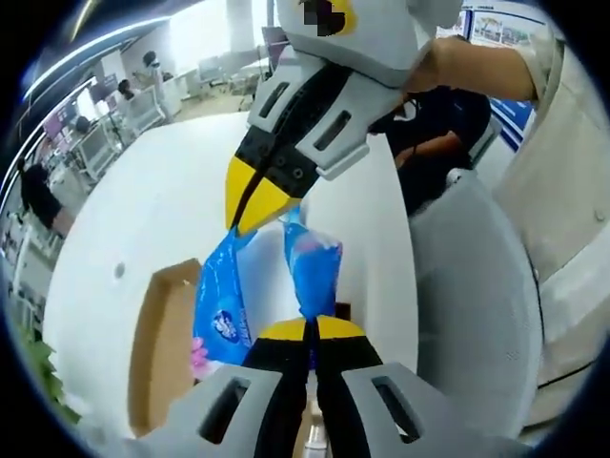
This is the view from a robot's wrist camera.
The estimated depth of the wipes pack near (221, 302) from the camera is 10 cm.
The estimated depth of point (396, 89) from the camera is 8 cm.
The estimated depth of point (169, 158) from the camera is 51 cm.
